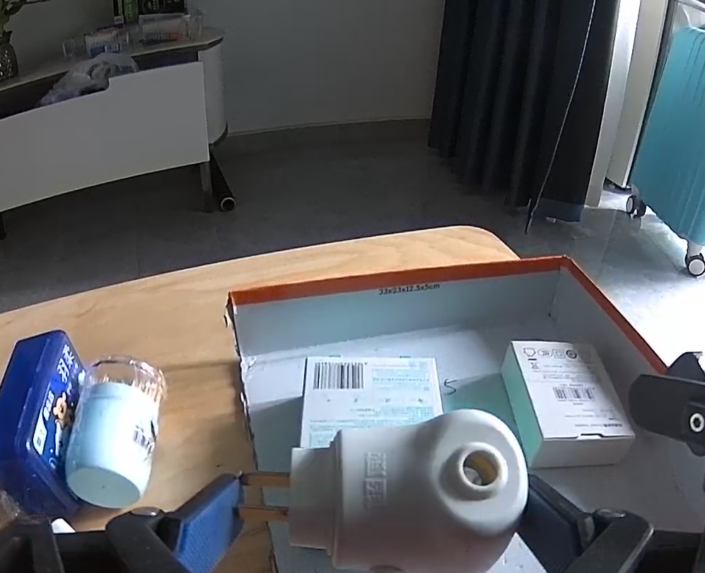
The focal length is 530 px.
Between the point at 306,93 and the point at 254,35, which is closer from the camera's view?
the point at 254,35

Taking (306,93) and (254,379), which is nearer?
(254,379)

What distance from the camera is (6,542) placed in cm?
7.4

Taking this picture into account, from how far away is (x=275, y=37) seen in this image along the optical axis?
1411mm

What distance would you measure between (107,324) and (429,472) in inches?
11.95

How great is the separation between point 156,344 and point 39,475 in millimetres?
140

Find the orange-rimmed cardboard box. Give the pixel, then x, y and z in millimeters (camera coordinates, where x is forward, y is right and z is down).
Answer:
[403, 286], at (326, 31, 0)

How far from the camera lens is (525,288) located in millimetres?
348

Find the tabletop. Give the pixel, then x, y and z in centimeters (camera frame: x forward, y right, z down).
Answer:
(170, 305), at (36.9, -13.2, 1.1)

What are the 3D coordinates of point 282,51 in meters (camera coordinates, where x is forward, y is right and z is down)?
(1.446, -0.209, -0.694)

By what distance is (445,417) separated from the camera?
12.9cm

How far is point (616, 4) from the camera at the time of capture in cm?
98.1

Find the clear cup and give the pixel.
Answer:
(117,433)

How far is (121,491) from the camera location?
8.73 inches

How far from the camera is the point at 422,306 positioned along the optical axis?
33.6 cm

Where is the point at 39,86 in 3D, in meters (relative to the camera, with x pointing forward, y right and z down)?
(0.953, -0.677, -0.460)

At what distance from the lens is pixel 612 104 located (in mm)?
1192

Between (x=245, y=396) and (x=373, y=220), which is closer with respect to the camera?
(x=245, y=396)

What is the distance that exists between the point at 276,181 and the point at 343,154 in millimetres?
269

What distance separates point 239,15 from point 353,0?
1.068ft
